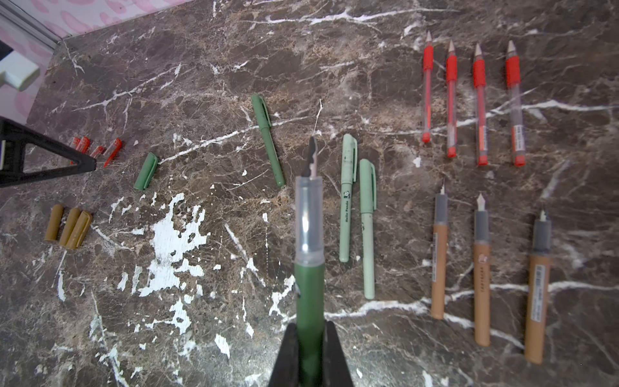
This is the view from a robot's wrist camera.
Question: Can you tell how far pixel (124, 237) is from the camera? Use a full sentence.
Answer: Pixel (124, 237) is at a depth of 0.333 m.

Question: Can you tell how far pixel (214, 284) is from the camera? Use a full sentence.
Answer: Pixel (214, 284) is at a depth of 0.273 m.

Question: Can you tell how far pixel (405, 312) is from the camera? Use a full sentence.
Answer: Pixel (405, 312) is at a depth of 0.211 m.

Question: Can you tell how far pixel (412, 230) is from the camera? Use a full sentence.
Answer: Pixel (412, 230) is at a depth of 0.226 m.

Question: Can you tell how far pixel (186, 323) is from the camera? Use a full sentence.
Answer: Pixel (186, 323) is at a depth of 0.271 m.

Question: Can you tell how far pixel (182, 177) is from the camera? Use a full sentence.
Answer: Pixel (182, 177) is at a depth of 0.329 m.

